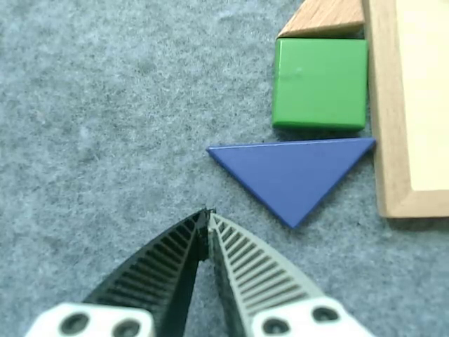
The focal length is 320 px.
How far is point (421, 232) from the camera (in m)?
0.120
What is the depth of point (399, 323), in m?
0.119
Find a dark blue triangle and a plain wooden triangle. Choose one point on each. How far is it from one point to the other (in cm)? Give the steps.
Dark blue triangle: at (295, 179), depth ≈ 11.6 cm
Plain wooden triangle: at (326, 20), depth ≈ 11.9 cm
Offset across the image ≈ 6.1 cm
Depth offset = 11.9 − 11.6 = 0.3 cm
Distance = √(offset across the image² + depth offset²) = √(6.1² + 0.3²) = 6.1 cm
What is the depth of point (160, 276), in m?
0.090
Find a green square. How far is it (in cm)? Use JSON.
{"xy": [320, 83], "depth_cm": 11.7}
